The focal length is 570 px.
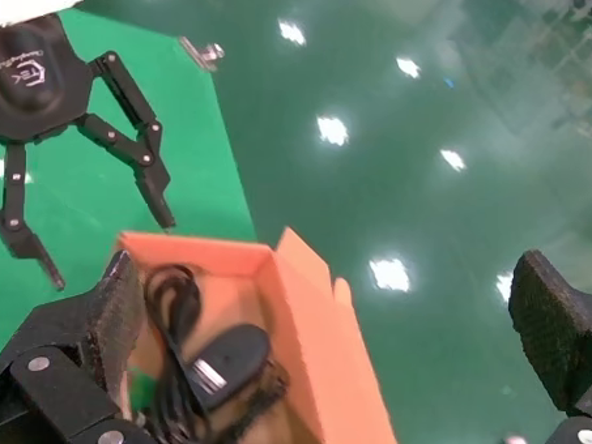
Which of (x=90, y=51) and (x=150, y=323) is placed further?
(x=90, y=51)

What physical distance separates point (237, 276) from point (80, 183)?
0.210 meters

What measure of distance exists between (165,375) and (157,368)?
0.42 inches

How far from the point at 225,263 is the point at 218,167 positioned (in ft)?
0.597

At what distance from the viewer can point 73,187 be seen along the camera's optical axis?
0.643 metres

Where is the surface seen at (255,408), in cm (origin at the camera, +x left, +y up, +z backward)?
(4.2, -19.0, -57.8)

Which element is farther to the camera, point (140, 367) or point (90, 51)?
point (90, 51)

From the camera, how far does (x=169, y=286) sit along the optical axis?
1.974 feet

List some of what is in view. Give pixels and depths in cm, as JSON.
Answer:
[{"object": "mouse", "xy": [231, 355], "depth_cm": 59.6}]

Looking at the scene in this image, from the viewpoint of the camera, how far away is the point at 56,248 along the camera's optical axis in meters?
0.584

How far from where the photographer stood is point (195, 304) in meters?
0.604

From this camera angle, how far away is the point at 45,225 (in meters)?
0.593

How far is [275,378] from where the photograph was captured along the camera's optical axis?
2.009ft

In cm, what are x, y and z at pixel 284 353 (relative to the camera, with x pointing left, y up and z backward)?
(1.3, -14.7, -63.7)

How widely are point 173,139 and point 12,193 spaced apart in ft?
1.373

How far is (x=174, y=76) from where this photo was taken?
2.867 ft

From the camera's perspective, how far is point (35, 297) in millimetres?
540
